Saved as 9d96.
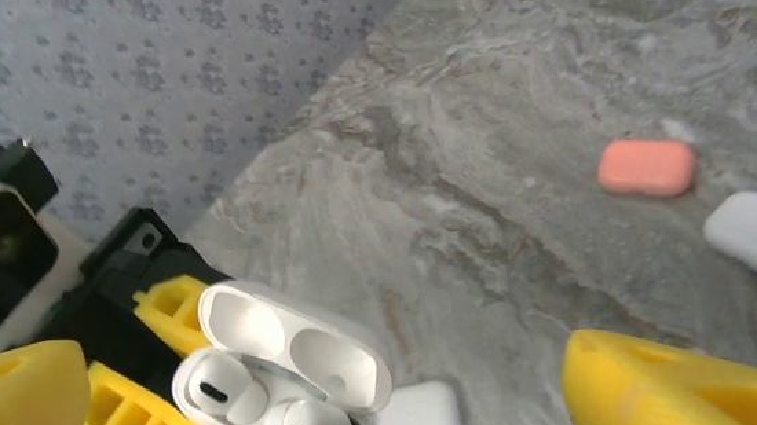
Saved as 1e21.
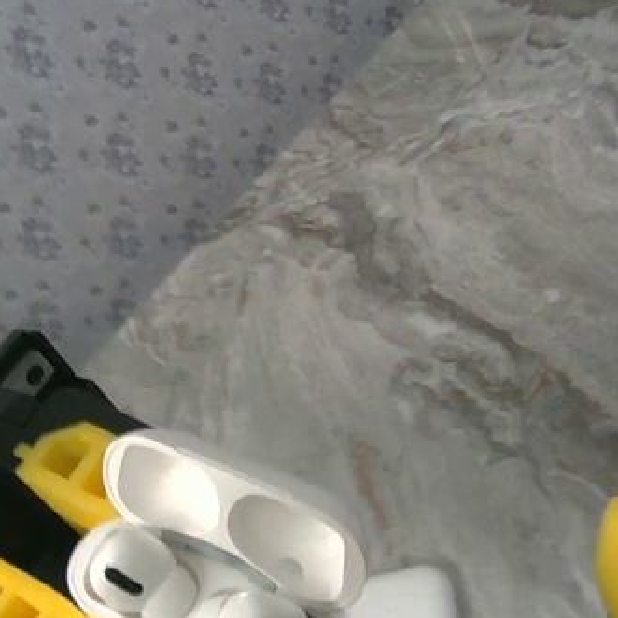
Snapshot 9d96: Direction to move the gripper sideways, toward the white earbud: left.
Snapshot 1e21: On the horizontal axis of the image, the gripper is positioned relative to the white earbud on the right.
